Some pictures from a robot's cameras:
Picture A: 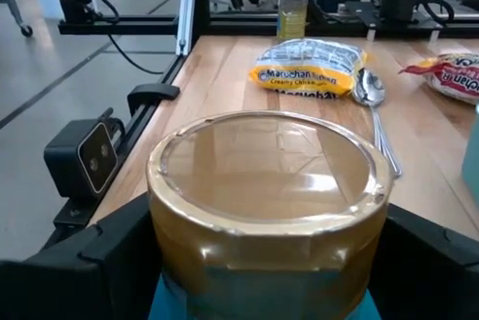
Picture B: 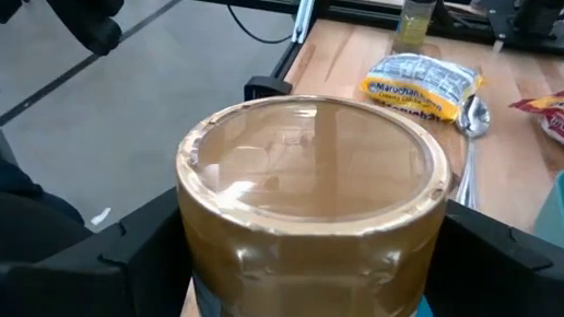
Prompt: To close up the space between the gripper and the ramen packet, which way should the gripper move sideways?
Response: right

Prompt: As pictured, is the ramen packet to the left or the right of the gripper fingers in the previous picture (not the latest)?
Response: right

